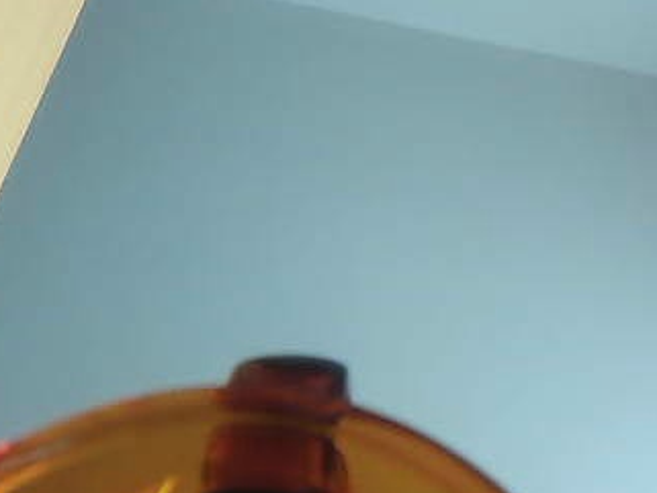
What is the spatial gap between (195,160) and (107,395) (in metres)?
0.600

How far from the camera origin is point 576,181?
224.2 cm

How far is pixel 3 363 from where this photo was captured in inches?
71.36

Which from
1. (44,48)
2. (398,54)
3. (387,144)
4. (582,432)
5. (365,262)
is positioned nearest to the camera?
(44,48)

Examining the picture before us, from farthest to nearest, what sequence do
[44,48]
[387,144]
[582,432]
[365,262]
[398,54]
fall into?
[398,54] → [387,144] → [365,262] → [582,432] → [44,48]

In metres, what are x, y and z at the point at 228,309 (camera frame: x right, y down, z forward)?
(-0.207, 0.131, 1.924)

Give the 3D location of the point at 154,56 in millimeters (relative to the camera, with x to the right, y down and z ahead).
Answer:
(-430, -472, 2309)

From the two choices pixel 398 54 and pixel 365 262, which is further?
pixel 398 54

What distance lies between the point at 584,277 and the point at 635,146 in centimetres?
44.5

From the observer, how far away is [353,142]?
7.282 feet

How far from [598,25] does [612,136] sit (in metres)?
0.284

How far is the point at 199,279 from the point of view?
195.8 cm

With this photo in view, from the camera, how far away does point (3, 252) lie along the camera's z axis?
1.948 metres

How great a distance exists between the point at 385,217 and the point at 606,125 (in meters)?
0.675

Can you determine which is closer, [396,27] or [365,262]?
[365,262]

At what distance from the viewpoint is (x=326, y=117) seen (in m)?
2.256

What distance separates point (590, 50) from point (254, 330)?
3.933ft

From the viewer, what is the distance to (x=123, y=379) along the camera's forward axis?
5.964 feet

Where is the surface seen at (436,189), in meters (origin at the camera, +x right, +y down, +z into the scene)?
(0.254, -0.134, 2.170)

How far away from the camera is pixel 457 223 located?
6.972 ft

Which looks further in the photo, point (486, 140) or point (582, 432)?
point (486, 140)

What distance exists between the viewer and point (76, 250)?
6.457ft

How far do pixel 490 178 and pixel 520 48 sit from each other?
0.449 metres
